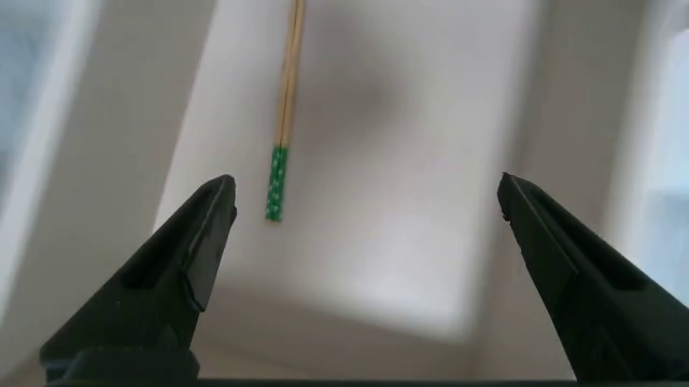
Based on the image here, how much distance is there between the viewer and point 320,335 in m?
0.31

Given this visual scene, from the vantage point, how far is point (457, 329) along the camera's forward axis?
0.991ft

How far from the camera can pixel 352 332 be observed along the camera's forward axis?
0.31m

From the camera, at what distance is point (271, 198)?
328 millimetres

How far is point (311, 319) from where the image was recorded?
12.27 inches

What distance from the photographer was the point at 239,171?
0.33 m
